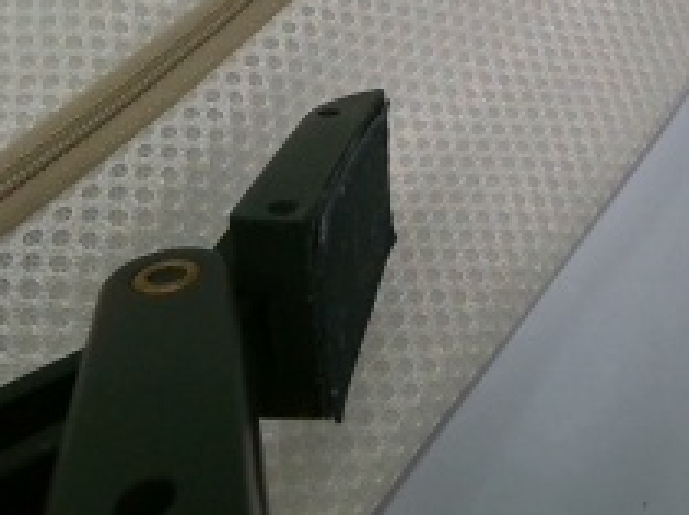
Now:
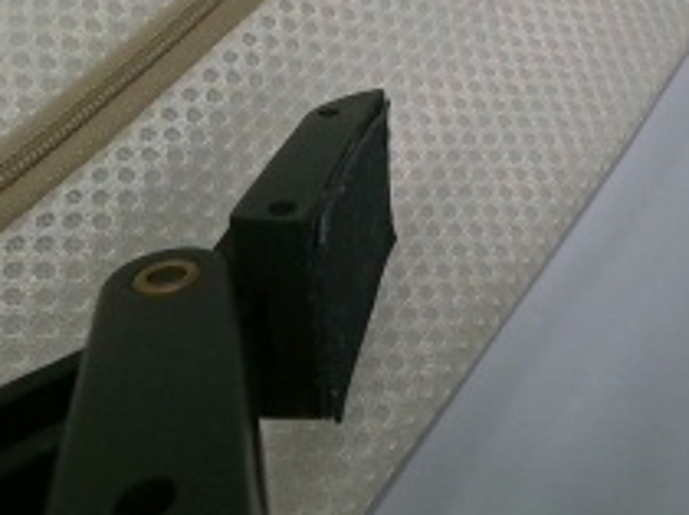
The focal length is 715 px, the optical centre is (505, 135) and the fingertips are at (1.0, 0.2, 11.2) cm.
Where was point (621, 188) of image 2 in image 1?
[642, 189]
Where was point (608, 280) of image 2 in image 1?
[622, 282]
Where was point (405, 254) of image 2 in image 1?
[417, 258]
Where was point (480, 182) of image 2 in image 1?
[498, 180]
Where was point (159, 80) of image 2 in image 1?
[187, 76]
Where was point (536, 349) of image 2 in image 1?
[546, 355]
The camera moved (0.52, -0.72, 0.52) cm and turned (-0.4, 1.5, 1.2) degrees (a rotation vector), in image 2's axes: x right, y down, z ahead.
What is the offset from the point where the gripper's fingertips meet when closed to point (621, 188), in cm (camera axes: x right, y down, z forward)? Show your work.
In image 1: (642, 189)
Lens distortion: small
Corrected for the turn = (642, 189) rotated by (0.4, -1.5, -1.2) degrees = (624, 181)
Disparity in y = 181 − 188 = -7 px, too small to triangulate
Depth ≈ 16.2 cm
Right of the camera = (x − centre x) × depth / focal length = (621 − 505) × 16.2 / 715 = 2.6 cm
Down from the camera = (y − centre y) × depth / focal length = (188 − 135) × 16.2 / 715 = 1.2 cm
From the fingertips = (right, down, depth) − fingertips = (2.6, 1.2, 16.2) − (1.0, 0.2, 11.2) = (1.6, 1.0, 5.0) cm
Between the fingers? no
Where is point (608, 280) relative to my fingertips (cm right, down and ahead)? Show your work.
In image 1: (622, 282)
Lens distortion: small
Corrected for the turn = (622, 282) rotated by (0.4, -1.5, -1.2) degrees = (606, 274)
Disparity in y = 274 − 280 = -6 px, too small to triangulate
Depth ≈ 15.2 cm
Right of the camera = (x − centre x) × depth / focal length = (608 − 505) × 15.2 / 715 = 2.2 cm
Down from the camera = (y − centre y) × depth / focal length = (280 − 135) × 15.2 / 715 = 3.1 cm
From the fingertips = (right, down, depth) − fingertips = (2.2, 3.1, 15.2) − (1.0, 0.2, 11.2) = (1.2, 2.9, 4.0) cm
Between the fingers? no
